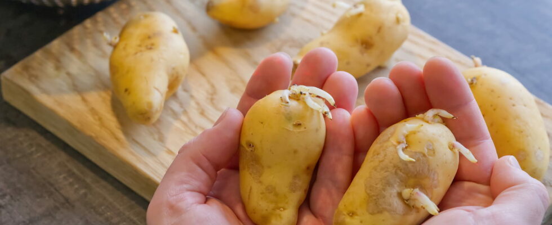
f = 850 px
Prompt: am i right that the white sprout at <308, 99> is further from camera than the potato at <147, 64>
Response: No.

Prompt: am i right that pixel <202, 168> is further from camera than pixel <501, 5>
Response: No.

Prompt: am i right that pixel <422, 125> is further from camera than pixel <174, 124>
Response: No.

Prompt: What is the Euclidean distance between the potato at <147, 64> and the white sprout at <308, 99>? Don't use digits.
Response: Fourteen centimetres.

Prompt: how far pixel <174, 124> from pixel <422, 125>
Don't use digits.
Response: Eighteen centimetres.

